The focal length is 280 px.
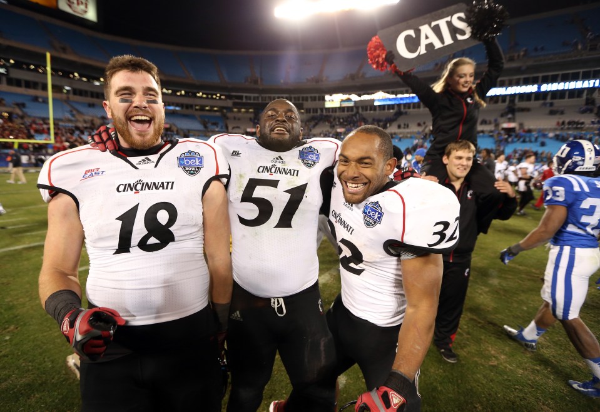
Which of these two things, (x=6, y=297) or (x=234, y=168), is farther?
(x=6, y=297)

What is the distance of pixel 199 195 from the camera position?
170cm

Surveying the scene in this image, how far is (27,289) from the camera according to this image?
4188 mm

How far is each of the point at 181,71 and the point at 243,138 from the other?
4069 cm

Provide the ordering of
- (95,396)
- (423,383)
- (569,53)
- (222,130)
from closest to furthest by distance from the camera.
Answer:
(95,396), (423,383), (569,53), (222,130)

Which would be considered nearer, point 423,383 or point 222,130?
point 423,383

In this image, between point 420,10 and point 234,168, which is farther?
point 420,10

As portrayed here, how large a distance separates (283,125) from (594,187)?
303 centimetres

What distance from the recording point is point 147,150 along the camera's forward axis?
1.73 meters

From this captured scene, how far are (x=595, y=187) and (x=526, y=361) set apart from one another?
6.30 ft

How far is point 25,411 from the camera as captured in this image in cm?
225

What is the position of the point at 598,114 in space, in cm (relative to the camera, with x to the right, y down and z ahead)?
(2581, -790, 2434)

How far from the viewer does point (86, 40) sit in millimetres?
31266

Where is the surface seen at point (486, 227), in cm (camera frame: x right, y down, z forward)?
(209, 25, 316)

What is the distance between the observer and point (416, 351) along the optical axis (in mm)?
1486

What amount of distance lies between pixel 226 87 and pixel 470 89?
39674mm

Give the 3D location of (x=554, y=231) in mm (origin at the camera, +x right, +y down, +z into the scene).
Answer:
(2583, 254, 2855)

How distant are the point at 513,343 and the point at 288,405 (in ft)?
9.41

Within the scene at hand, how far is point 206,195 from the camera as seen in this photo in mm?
1742

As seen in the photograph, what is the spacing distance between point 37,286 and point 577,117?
37293 mm

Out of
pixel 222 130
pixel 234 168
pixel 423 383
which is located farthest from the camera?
pixel 222 130

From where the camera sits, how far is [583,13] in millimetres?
25828

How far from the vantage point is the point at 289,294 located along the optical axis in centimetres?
212
